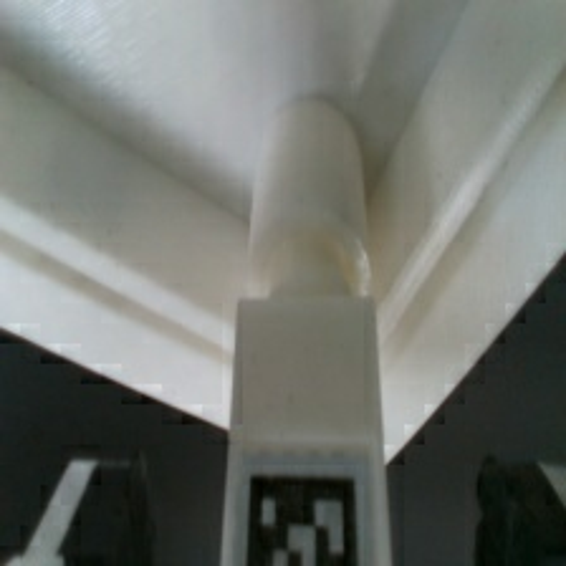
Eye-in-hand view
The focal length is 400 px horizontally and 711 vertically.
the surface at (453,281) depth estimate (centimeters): 10.5
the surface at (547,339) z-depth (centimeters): 15.9
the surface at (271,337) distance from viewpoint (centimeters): 8.4
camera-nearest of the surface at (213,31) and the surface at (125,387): surface at (213,31)
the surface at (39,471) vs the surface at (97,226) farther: surface at (39,471)
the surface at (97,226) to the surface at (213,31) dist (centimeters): 4.4
